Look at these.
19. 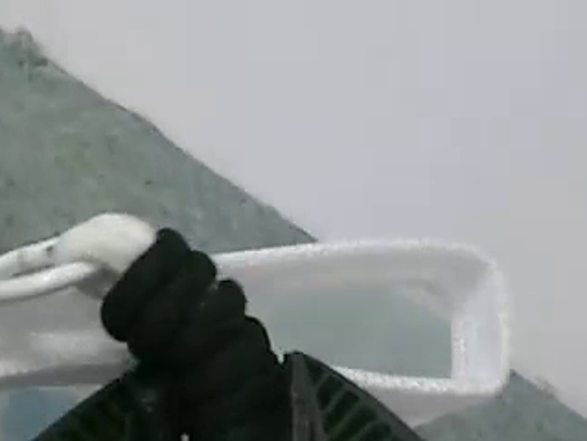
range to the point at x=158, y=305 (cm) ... 13
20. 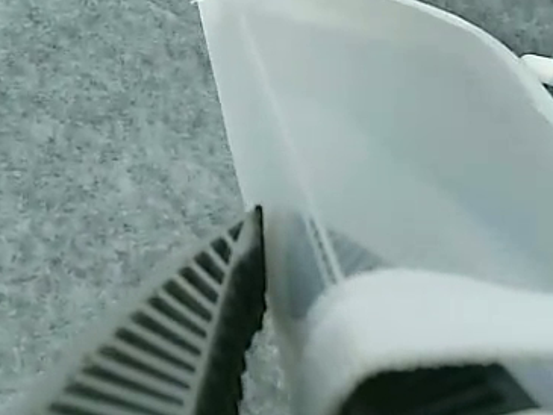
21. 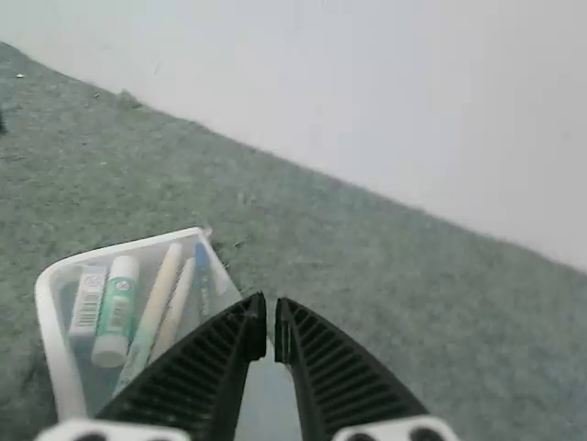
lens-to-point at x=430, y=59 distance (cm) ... 40
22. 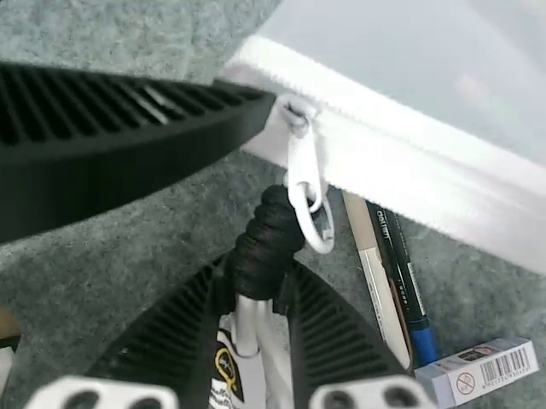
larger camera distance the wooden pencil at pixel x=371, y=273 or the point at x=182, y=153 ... wooden pencil at pixel x=371, y=273
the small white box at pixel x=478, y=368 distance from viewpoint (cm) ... 18
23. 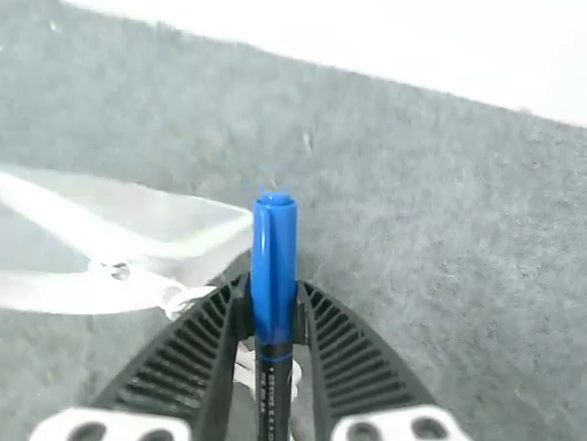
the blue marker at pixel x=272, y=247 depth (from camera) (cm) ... 11
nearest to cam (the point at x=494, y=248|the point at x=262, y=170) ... point at x=494, y=248
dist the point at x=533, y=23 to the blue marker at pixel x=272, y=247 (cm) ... 33
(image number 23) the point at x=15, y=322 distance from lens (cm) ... 30
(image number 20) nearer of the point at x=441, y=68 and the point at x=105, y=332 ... point at x=105, y=332
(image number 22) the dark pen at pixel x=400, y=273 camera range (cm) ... 20
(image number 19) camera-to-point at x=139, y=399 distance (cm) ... 12
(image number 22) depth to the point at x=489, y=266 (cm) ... 21
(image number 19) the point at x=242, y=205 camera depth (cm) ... 46
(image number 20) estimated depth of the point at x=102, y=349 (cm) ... 10
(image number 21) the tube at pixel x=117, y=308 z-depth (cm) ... 28
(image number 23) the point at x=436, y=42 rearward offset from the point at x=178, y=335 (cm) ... 27
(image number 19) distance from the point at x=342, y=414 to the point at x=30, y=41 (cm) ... 45
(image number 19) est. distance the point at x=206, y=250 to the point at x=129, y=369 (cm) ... 29
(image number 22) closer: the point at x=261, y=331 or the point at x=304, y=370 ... point at x=304, y=370
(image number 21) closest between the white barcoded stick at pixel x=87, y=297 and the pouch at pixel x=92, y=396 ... pouch
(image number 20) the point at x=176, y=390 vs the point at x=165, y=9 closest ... point at x=176, y=390
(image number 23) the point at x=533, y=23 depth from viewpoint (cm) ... 33
